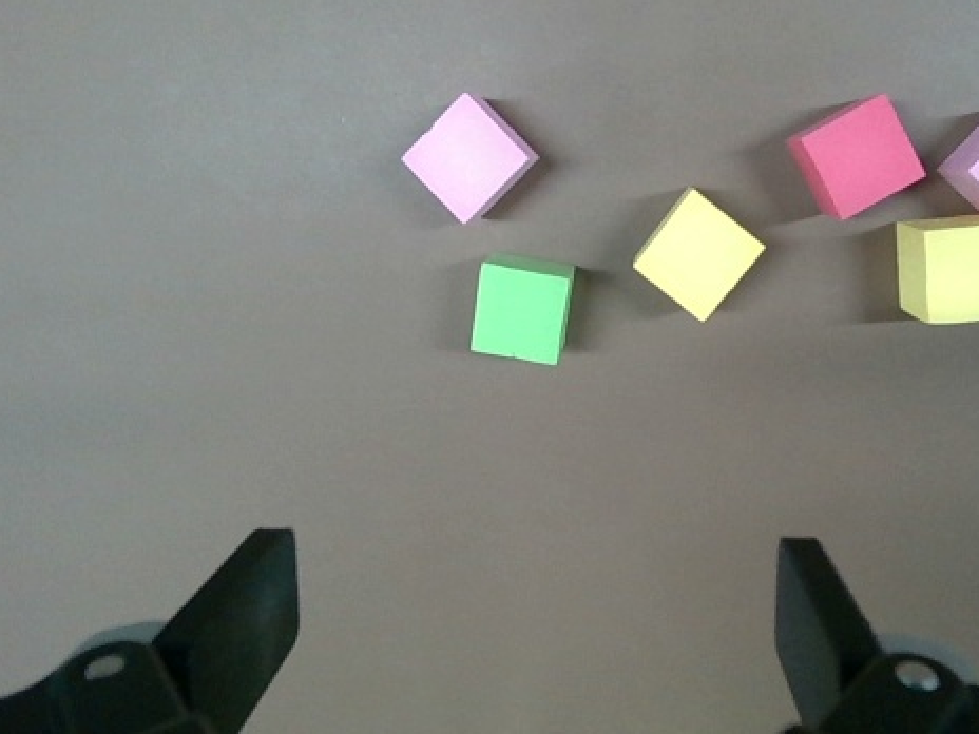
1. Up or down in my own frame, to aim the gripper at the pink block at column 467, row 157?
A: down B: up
B
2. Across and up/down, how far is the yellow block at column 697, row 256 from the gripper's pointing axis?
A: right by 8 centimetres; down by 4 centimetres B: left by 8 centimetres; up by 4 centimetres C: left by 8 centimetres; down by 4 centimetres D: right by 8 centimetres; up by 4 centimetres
D
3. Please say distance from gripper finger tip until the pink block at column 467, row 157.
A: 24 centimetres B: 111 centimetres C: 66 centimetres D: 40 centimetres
D
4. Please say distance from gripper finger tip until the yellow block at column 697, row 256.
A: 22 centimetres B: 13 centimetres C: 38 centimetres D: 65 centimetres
C
